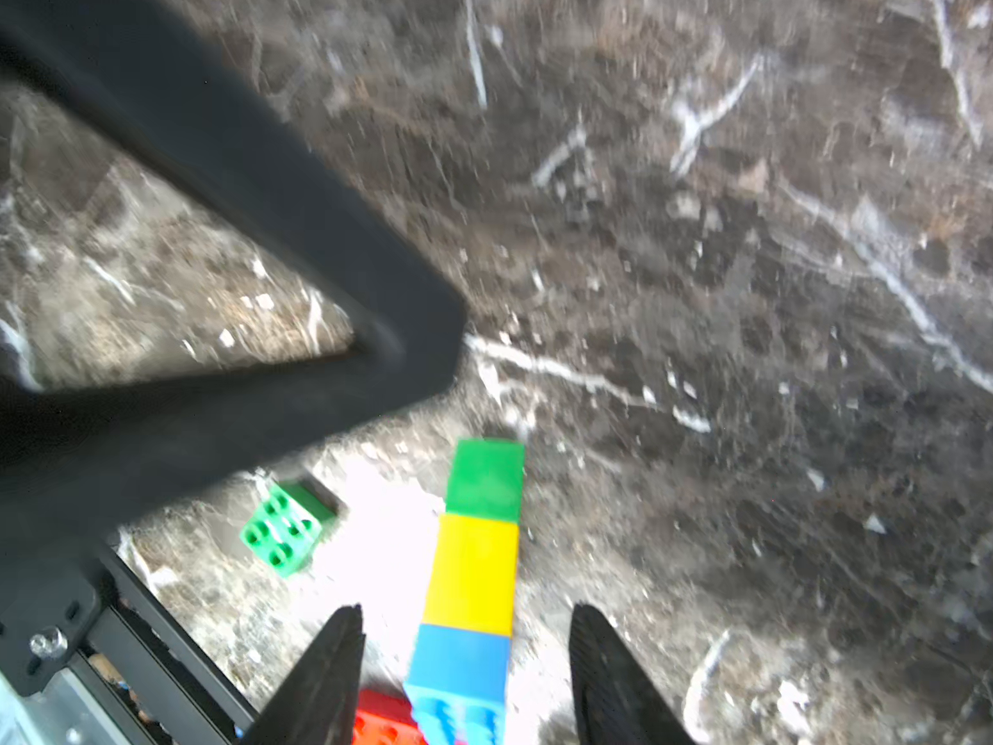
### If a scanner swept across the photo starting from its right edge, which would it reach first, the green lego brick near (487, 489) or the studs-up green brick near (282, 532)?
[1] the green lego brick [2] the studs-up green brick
[1]

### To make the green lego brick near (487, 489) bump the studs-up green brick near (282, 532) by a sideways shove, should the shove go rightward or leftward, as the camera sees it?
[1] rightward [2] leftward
[2]

